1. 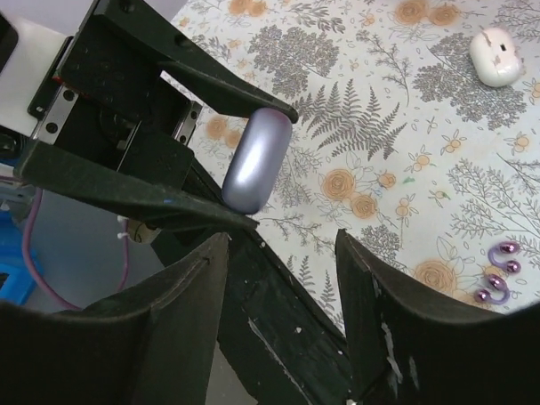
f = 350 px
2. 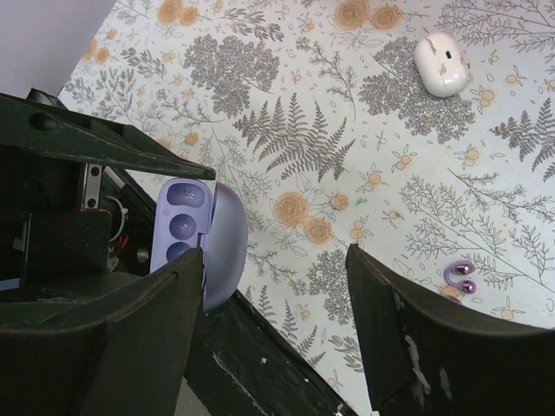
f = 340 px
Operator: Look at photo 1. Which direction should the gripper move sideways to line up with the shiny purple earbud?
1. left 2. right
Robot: 2
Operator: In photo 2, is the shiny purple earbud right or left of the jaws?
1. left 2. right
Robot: 2
